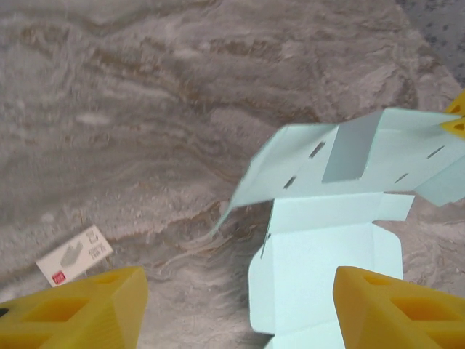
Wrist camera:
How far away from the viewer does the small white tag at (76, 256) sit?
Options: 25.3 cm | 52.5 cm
25.3 cm
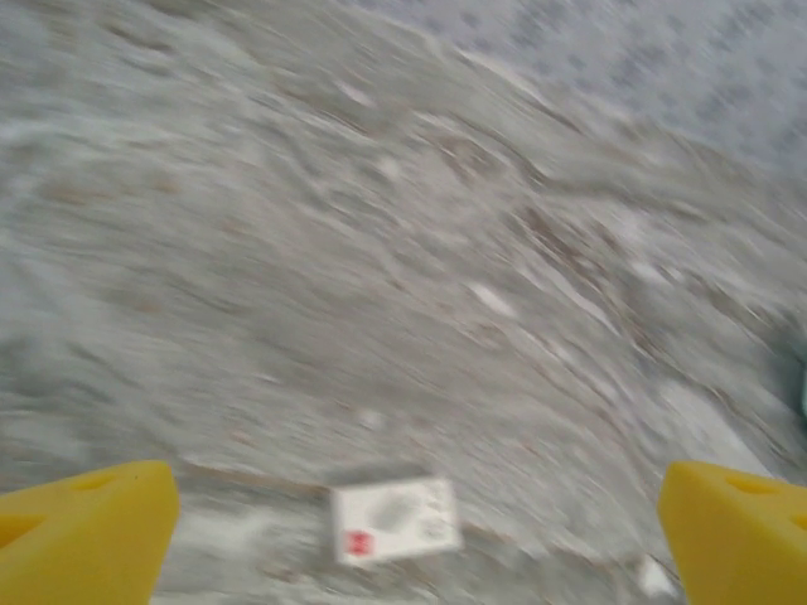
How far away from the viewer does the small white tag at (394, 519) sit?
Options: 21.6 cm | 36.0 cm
21.6 cm
